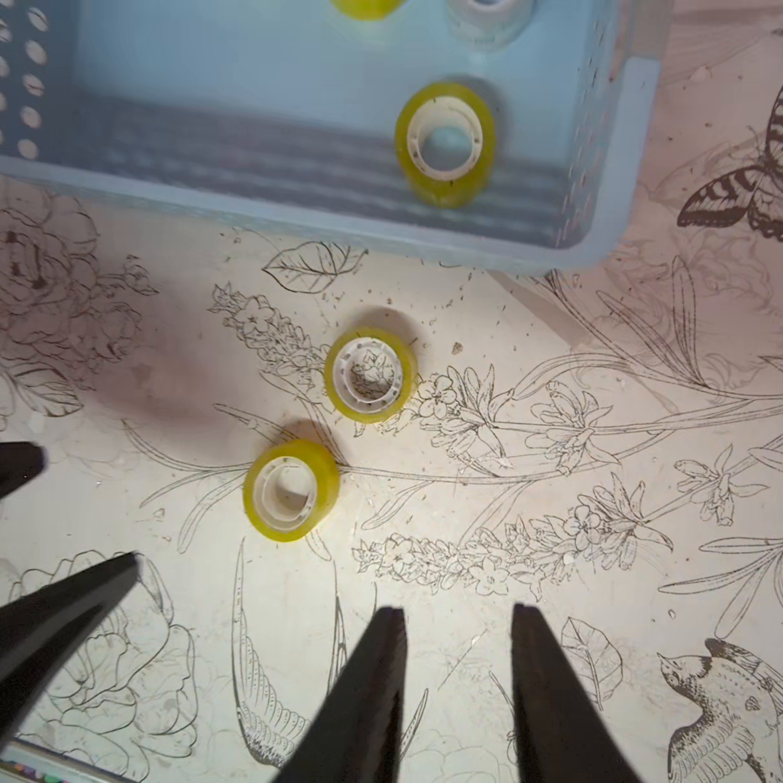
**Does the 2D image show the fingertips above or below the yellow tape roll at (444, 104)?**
below

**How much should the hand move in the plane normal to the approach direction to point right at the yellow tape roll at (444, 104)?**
9mm to the left / 106mm up

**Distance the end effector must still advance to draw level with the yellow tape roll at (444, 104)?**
around 178mm

